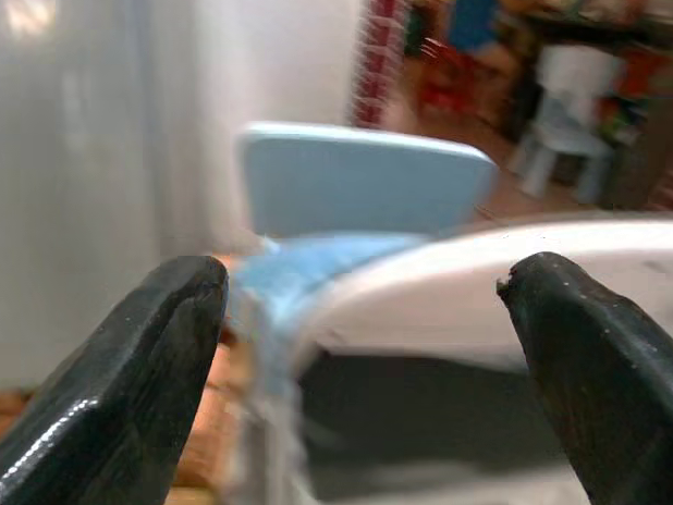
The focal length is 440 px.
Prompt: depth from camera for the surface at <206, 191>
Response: approx. 927 millimetres

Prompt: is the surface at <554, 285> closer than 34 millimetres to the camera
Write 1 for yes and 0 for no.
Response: 0

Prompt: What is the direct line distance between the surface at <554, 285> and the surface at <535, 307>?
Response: approx. 8 millimetres

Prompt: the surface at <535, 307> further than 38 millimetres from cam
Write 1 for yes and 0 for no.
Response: 1

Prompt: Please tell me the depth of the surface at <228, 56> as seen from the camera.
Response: approx. 845 millimetres

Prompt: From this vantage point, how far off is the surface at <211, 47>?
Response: approx. 829 millimetres

